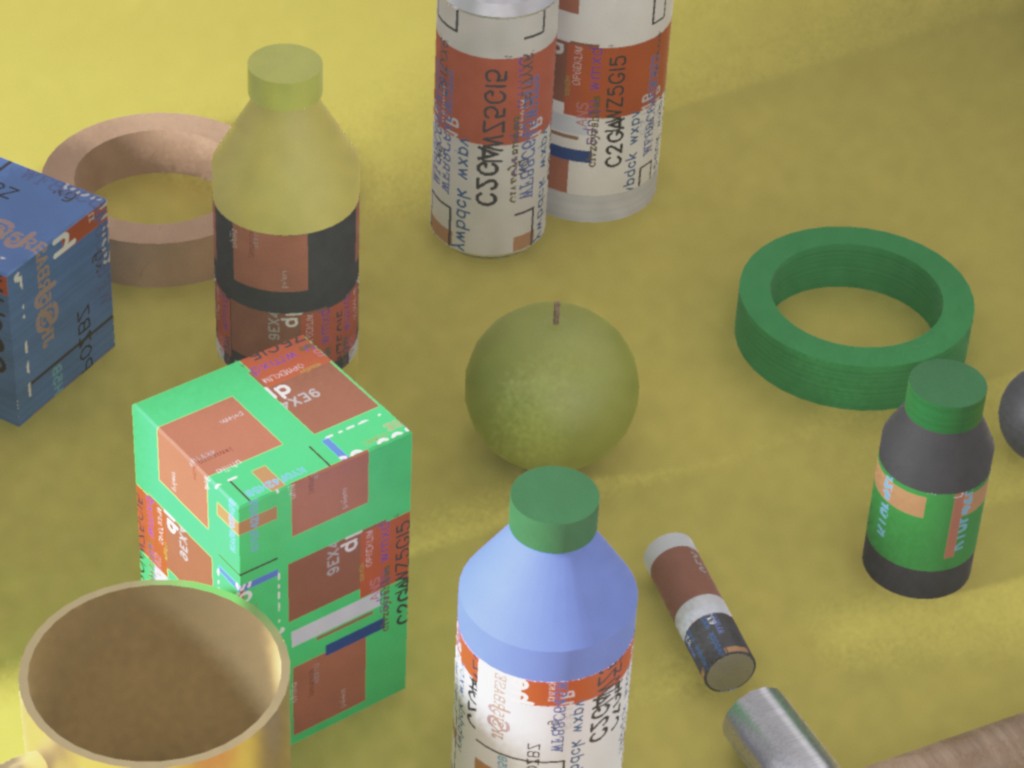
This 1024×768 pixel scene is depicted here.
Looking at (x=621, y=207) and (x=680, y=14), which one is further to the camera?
(x=680, y=14)

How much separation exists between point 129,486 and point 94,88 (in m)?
0.30

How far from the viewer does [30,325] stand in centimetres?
115.5

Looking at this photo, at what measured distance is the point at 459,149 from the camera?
1248 mm

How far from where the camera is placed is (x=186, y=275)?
125.6 centimetres

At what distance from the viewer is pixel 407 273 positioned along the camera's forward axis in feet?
4.18

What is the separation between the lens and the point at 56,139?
1.35 m

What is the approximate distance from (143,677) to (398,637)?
0.334 ft

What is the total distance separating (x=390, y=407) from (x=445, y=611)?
12.8cm

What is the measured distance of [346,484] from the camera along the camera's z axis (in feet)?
3.21

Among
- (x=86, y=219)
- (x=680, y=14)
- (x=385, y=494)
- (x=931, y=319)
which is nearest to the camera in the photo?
(x=385, y=494)

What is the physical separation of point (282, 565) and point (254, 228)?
0.20 metres

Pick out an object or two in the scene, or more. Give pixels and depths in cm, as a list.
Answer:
- battery (699, 612): 107.6 cm

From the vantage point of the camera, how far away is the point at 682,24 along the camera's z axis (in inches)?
57.22

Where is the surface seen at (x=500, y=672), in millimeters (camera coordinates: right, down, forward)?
(-4, 98, 955)

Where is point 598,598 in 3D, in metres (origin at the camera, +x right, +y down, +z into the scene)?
(0.029, 0.072, 0.947)

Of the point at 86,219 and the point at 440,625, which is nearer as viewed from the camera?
the point at 440,625

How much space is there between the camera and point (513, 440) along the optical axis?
44.72 inches
